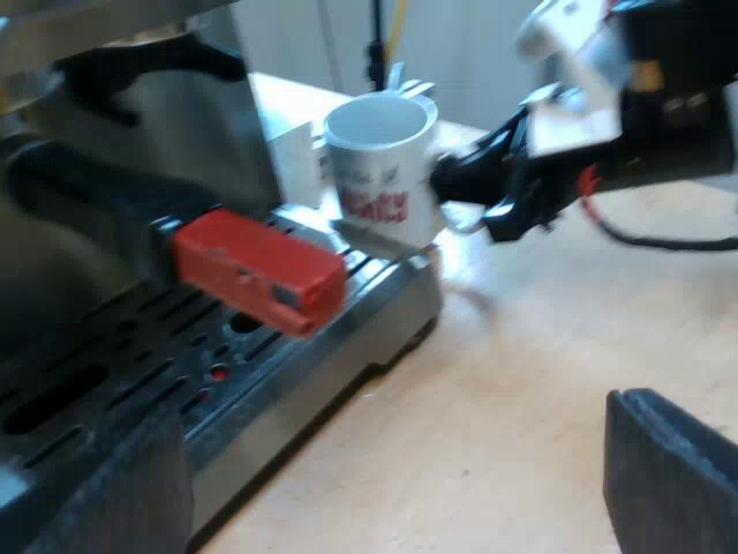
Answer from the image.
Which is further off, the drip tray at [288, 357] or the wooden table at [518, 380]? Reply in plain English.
Of the drip tray at [288, 357] and the wooden table at [518, 380], the camera is farther from the wooden table.
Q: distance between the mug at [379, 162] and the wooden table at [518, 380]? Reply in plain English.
The segment joining the mug at [379, 162] and the wooden table at [518, 380] has a length of 171mm.
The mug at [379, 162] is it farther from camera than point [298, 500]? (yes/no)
Yes
